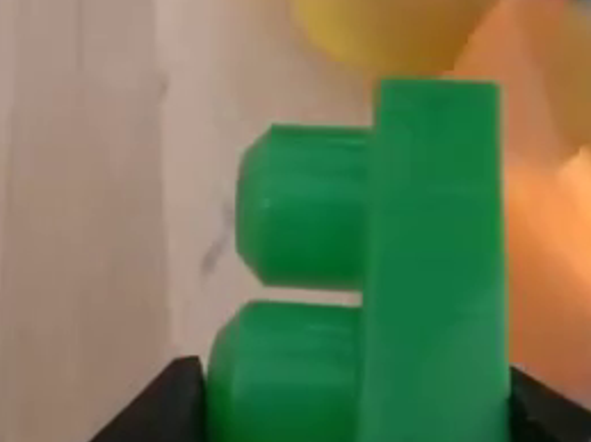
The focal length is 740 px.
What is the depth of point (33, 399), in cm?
18.3
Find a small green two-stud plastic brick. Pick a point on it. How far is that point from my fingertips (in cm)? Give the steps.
Where the fingertips would meet: pixel (348, 392), depth ≈ 10.9 cm
Small green two-stud plastic brick: pixel (359, 390), depth ≈ 9.5 cm
Ahead = object depth − fingertip depth = 9.5 − 10.9 = -1.4 cm
Right of the fingertips ≈ 0.0 cm
Down from the fingertips ≈ -0.3 cm
Straight-line distance = √(ahead² + right² + down²) = √((-1.4)² + 0.0² + (-0.3)²) = 1.4 cm
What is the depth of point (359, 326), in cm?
10.0
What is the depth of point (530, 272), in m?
0.23
